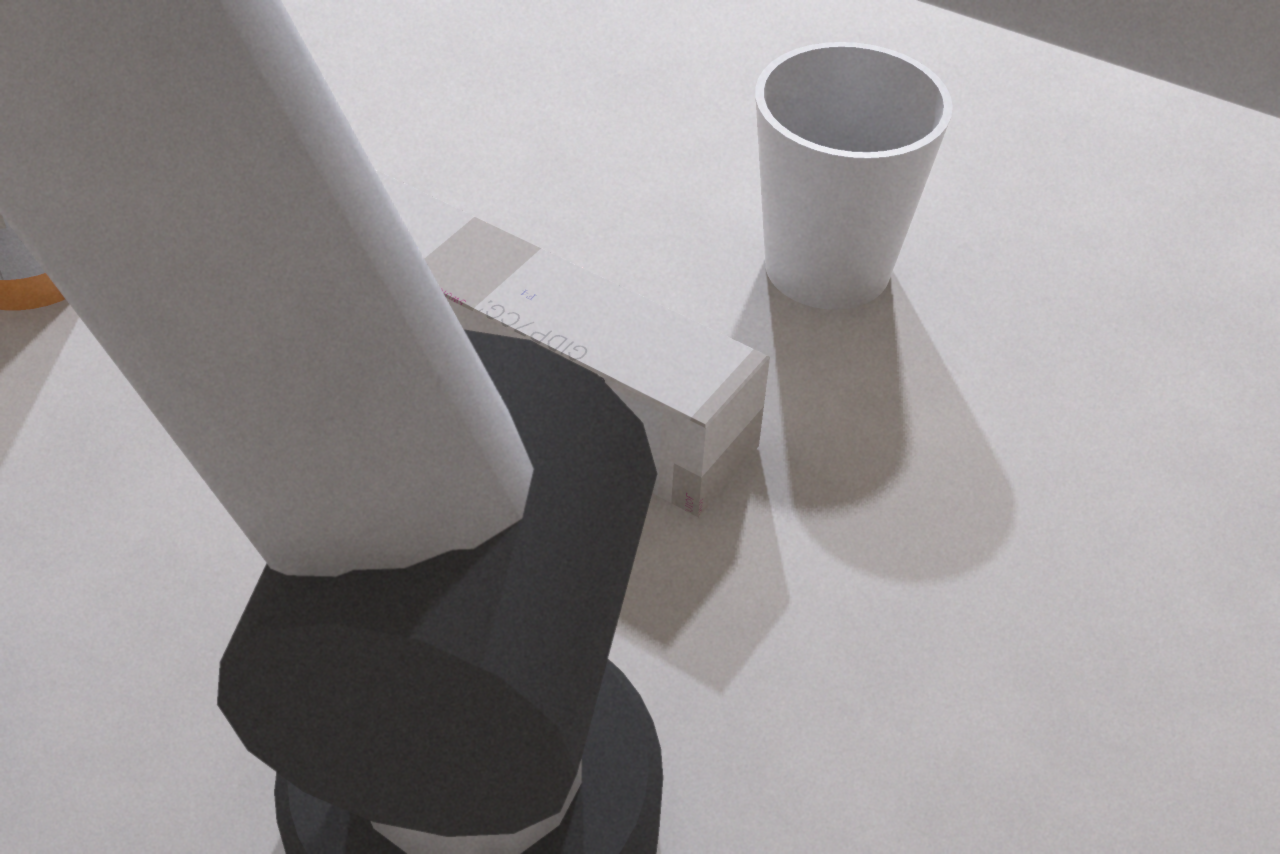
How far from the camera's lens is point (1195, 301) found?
596 millimetres

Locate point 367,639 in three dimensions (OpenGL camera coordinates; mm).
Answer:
(-52, -41, -300)

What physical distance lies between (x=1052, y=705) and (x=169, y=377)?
0.978 feet

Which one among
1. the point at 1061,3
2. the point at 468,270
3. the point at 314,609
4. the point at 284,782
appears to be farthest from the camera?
the point at 468,270

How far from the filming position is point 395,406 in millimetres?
290

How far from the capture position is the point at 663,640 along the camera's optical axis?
0.482 m

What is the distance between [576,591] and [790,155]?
252mm

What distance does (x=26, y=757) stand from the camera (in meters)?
0.448

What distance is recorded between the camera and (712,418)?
48.6 cm

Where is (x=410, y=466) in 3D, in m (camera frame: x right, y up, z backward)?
(-0.044, -0.008, -0.297)

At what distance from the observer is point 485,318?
1.689 ft

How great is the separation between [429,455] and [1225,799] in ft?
0.908

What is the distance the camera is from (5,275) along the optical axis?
0.561 meters

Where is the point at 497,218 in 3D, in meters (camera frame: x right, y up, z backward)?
(-0.056, 0.083, -0.618)

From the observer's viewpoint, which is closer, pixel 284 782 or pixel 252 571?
pixel 284 782

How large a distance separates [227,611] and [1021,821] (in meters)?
0.246

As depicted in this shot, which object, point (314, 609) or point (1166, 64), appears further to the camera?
point (314, 609)

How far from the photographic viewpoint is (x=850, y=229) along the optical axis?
551 millimetres

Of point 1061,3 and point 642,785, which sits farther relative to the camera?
point 642,785

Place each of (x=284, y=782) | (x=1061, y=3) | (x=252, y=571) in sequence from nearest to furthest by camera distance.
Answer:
(x=1061, y=3), (x=284, y=782), (x=252, y=571)

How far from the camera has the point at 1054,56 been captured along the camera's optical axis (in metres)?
0.707

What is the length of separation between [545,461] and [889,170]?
240 millimetres

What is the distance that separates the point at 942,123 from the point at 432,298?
28.9 centimetres
